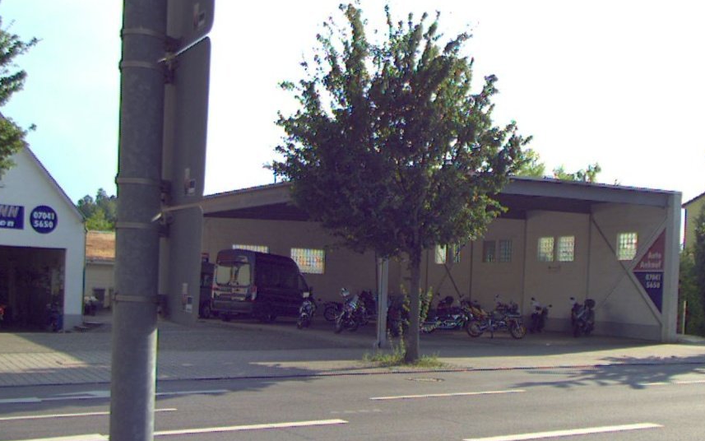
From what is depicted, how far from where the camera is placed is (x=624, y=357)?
20.8 m

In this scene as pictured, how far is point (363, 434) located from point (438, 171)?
33.9 feet

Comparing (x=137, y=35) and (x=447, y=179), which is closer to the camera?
(x=137, y=35)

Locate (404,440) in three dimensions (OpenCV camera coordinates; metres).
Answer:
(0.53, 2.17, 8.19)

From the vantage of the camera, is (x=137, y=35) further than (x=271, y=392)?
No

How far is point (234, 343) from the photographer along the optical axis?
20.1 meters

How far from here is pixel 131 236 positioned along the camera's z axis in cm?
238

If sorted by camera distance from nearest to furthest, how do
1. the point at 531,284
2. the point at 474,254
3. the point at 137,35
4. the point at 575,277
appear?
the point at 137,35, the point at 575,277, the point at 531,284, the point at 474,254

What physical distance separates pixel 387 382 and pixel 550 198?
1999cm

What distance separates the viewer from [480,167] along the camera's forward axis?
19140mm

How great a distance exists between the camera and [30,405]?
1017 cm

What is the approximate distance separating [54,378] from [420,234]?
8.76 metres

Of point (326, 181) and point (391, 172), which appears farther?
point (391, 172)

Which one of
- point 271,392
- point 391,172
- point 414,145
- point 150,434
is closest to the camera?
point 150,434

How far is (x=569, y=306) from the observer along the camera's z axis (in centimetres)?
3009

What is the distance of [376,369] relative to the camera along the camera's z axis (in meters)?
16.2

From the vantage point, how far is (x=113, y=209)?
7.75ft

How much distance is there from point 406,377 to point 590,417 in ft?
15.7

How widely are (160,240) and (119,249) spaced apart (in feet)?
0.40

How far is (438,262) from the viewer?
42.5 meters

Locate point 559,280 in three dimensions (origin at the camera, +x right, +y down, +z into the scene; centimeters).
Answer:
(862, 242, 3421)

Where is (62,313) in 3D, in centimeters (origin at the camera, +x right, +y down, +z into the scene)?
(-991, 302, 2710)

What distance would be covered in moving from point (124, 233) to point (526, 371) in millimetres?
15048
